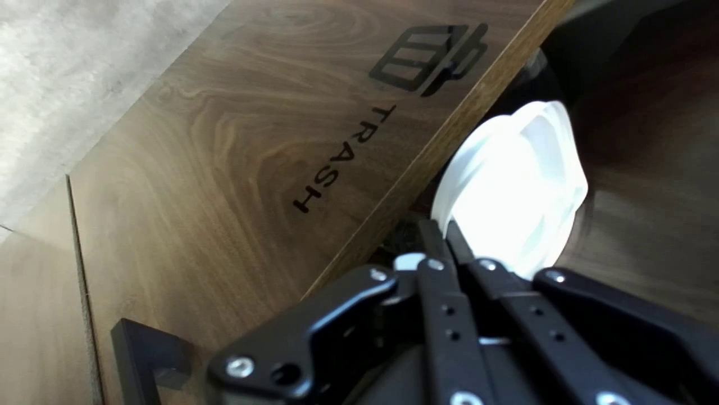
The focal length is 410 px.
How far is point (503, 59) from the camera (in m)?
0.216
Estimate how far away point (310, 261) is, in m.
0.207
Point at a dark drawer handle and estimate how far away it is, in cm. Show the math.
Position in the image: (149, 359)
Endpoints: (115, 361), (192, 361)
Span in the image = 192 − 115 = 77 px
Real span ≈ 3.7 cm
Distance from the camera = focal length × real span ÷ span in the image = 410 × 3.7 ÷ 77 = 19.7 cm
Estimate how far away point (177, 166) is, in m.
0.368
